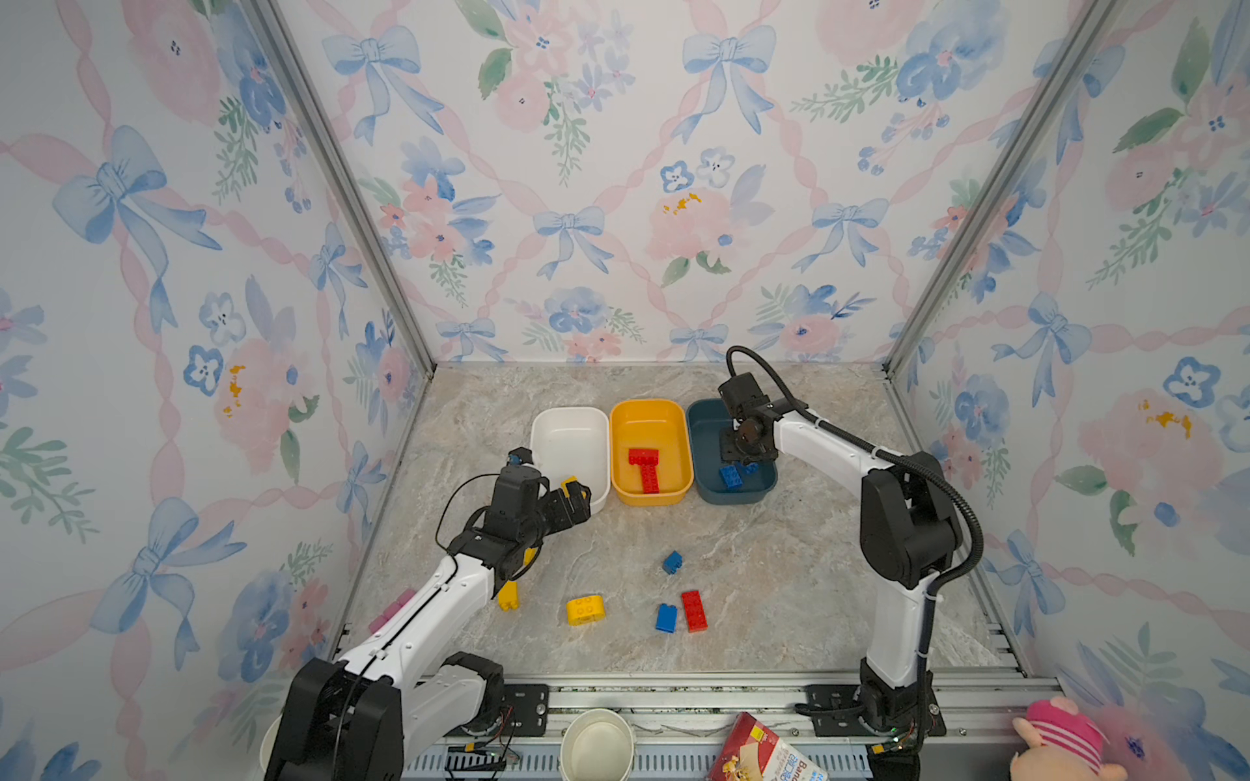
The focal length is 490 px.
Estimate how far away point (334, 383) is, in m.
0.89
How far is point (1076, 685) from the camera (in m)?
0.75
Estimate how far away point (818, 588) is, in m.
0.88
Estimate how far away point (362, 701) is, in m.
0.40
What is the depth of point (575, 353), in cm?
124.3
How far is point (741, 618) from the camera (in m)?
0.85
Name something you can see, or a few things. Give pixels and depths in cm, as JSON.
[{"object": "red lego brick", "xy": [637, 456], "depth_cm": 102.2}, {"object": "small blue lego brick", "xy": [674, 560], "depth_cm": 89.0}, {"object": "pink plush toy", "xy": [1060, 733], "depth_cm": 68.3}, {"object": "large yellow lego brick", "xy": [588, 609], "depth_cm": 82.1}, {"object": "blue lego brick", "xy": [666, 621], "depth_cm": 83.6}, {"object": "aluminium front rail", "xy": [672, 718], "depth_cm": 75.6}]
